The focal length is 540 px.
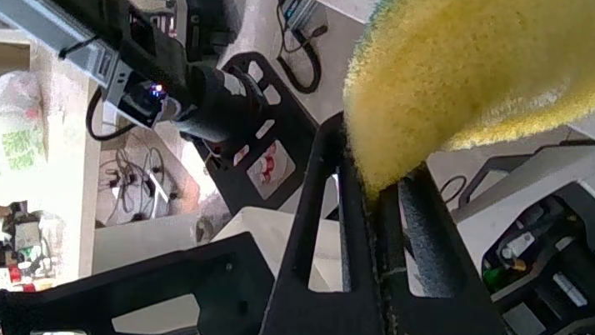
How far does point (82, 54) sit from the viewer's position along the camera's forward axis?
491mm

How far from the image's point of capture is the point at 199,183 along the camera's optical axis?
109.80 inches

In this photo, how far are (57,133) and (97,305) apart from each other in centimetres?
132.1

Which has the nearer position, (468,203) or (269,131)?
(269,131)

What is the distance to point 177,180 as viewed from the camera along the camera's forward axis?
294.2 cm

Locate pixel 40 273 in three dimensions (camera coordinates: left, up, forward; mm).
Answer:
(824, -340, 1751)

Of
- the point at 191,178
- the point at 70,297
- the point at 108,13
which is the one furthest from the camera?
the point at 191,178

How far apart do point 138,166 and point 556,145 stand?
2.69 m

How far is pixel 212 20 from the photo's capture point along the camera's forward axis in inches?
90.52

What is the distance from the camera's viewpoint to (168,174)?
9.881 ft

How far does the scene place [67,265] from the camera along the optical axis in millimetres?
1550

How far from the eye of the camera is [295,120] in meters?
0.64

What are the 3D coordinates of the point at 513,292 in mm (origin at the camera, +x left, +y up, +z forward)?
(-405, -234, 999)

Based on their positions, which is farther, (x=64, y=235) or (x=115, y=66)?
(x=64, y=235)

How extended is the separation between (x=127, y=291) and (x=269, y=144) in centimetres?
37.1

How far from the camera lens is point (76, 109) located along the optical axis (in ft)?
4.37

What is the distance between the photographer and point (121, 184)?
3428 millimetres

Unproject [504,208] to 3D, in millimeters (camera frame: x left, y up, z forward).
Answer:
(-428, -84, 1100)

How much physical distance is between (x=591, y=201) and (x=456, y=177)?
42.9 centimetres

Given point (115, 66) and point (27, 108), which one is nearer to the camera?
point (115, 66)

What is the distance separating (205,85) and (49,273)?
4.457 ft

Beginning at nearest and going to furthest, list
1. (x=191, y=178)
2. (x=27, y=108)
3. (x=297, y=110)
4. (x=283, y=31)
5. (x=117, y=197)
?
(x=297, y=110) → (x=27, y=108) → (x=283, y=31) → (x=191, y=178) → (x=117, y=197)

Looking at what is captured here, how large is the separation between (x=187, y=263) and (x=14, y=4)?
10.30 inches
